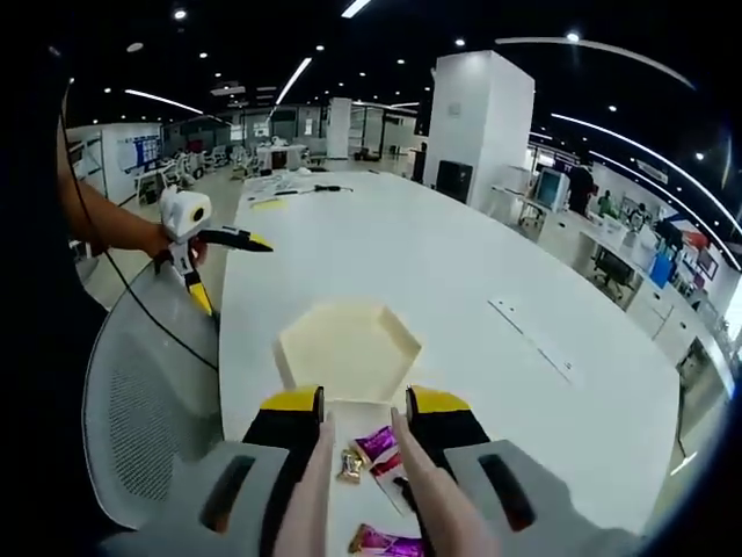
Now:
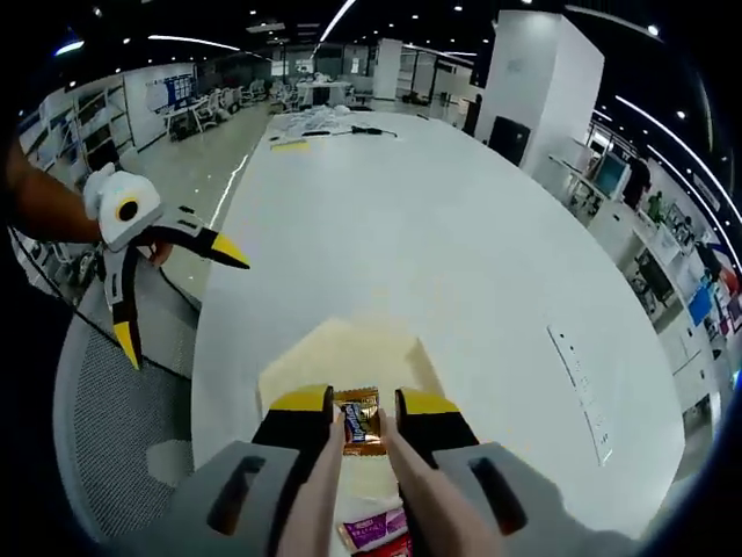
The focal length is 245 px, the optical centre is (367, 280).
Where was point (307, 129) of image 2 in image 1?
[278, 189]
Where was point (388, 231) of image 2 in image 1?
[355, 257]
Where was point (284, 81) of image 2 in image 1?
[244, 146]
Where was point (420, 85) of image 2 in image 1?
[370, 141]
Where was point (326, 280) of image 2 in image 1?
[315, 288]
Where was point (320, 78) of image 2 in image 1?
[277, 142]
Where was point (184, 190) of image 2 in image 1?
hidden
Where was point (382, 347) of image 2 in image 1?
[362, 318]
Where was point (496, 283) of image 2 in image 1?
[440, 279]
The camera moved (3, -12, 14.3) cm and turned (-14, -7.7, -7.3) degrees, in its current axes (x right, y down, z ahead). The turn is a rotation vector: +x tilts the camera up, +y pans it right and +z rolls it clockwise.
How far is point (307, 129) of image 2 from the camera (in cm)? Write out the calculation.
Same point in image 1: (278, 189)
Lens distortion: too large to triangulate
Depth by eye ≈ 89.4 cm
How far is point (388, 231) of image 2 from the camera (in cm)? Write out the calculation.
Same point in image 1: (355, 257)
Lens distortion: small
Without the rotation = (355, 257) rotated by (14, 7.7, 7.3) degrees = (396, 195)
Disparity in y = 195 − 231 = -36 px
Pixels from centre = 195 − 280 = -85 px
Depth = (focal length × move down − pixels from centre × move ahead) / disparity = (245 × (-12) − (-85) × 14.3) / (-36) = (-2940 − (-1215.5)) / (-36) = -1724.5 / (-36) = 47.9 cm
